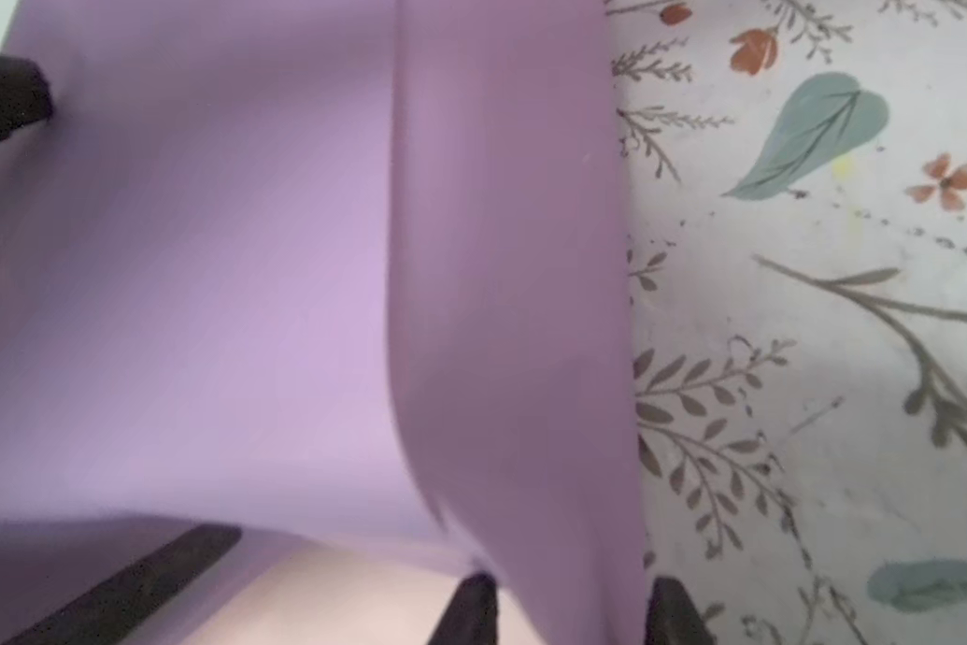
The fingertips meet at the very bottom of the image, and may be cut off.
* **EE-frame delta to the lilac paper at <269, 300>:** 3.6 centimeters left, 5.1 centimeters up, 0.2 centimeters forward
